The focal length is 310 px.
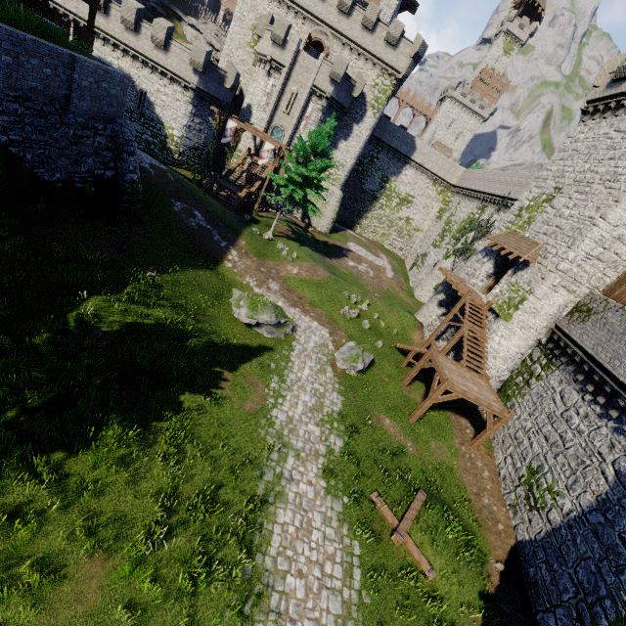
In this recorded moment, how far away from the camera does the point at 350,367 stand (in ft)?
59.7

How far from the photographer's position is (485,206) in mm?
35844

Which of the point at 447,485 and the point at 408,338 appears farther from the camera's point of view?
the point at 408,338

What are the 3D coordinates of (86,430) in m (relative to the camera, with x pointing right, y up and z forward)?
(-6.59, -3.43, 9.11)

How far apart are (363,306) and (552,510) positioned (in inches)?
653

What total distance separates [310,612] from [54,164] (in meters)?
18.1

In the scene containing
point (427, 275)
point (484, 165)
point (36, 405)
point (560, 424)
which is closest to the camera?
point (36, 405)

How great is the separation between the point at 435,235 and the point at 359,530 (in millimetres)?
42936

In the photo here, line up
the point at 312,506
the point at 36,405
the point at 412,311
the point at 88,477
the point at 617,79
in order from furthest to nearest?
the point at 412,311 > the point at 617,79 > the point at 312,506 > the point at 36,405 > the point at 88,477

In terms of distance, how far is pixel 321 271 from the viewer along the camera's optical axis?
27812mm

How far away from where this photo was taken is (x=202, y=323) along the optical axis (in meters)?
15.1

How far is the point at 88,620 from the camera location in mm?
6320

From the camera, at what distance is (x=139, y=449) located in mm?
9406

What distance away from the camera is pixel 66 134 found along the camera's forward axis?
1292 cm

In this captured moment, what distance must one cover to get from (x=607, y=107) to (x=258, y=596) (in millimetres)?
31234

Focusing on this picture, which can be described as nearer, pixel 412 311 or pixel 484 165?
pixel 412 311

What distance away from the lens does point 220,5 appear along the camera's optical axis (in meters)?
63.9

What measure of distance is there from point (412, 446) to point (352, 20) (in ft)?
140

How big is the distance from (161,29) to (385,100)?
24177 millimetres

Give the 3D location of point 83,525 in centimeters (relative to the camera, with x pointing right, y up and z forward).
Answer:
(-544, -505, 743)

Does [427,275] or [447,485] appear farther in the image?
[427,275]

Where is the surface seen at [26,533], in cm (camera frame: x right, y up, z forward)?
(-628, -484, 688)

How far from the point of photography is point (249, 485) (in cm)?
1016
